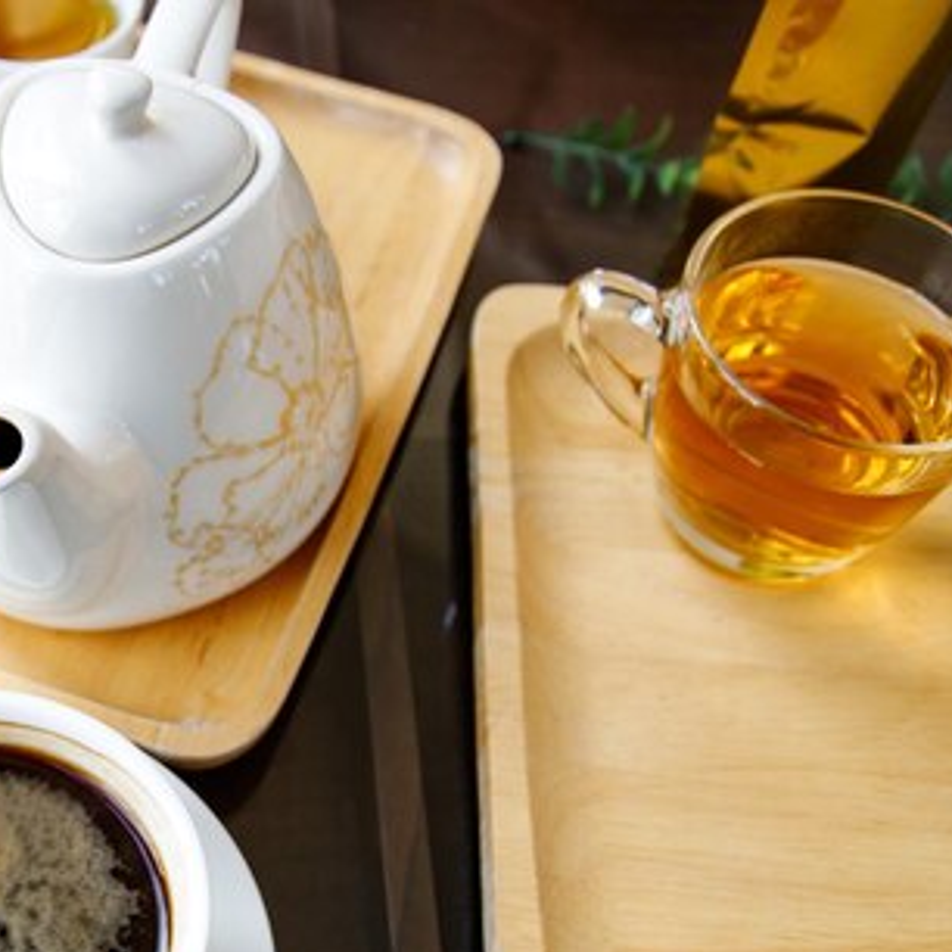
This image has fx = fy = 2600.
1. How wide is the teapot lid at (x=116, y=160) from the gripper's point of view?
Approx. 0.063 m.
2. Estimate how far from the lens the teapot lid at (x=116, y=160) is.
Approx. 0.650 m.
